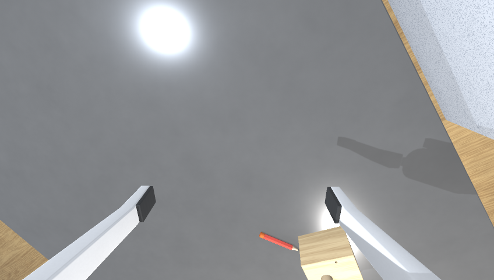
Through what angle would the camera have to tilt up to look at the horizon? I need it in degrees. 67 degrees
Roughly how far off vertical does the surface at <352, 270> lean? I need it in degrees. 90 degrees
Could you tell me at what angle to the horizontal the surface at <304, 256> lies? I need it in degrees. 90 degrees
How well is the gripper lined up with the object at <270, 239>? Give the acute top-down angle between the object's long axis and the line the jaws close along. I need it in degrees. 22 degrees
